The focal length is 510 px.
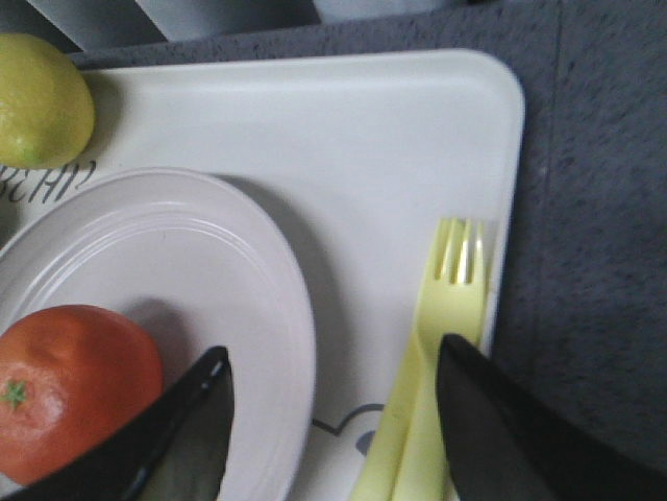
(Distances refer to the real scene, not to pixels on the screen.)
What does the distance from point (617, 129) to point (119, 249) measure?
0.767 ft

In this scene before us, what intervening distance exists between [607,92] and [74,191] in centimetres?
25.4

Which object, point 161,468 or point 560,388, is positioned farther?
point 560,388

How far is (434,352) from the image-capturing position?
178 millimetres

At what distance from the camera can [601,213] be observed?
7.43 inches

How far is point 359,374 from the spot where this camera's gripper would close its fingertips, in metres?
0.081

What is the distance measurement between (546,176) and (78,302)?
228 millimetres

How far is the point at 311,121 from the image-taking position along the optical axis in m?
0.250

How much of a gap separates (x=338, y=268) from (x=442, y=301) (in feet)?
0.163

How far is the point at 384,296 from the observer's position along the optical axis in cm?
20.3

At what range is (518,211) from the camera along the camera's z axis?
7.86 inches

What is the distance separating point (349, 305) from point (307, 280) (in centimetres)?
2.2

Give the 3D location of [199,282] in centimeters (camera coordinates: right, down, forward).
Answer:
(-6.4, 2.0, 23.8)

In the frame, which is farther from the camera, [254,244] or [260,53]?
[260,53]

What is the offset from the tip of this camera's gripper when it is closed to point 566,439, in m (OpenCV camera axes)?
(0.032, -0.003, -0.043)

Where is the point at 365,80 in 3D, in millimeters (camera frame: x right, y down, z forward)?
(14, -76, 246)

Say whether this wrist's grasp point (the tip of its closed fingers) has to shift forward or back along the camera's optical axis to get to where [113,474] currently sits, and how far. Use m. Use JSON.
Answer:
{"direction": "back", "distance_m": 0.050}

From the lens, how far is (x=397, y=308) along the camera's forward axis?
19.8 cm

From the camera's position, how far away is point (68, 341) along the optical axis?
0.184 metres

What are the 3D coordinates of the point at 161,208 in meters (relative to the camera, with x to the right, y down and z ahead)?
(-0.090, -0.016, 0.263)

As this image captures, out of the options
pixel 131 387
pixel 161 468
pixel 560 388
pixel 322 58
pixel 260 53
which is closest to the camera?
pixel 161 468

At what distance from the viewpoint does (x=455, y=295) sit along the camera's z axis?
0.183m

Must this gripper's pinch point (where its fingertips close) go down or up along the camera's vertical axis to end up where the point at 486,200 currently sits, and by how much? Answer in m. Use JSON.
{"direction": "up", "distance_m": 0.047}

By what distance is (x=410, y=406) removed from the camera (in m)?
0.175

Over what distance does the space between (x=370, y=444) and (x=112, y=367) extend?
0.100m

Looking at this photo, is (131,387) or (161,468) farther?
(131,387)

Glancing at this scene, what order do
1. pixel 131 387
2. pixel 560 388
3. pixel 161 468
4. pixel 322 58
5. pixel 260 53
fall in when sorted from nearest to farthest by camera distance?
pixel 161 468 → pixel 560 388 → pixel 131 387 → pixel 322 58 → pixel 260 53
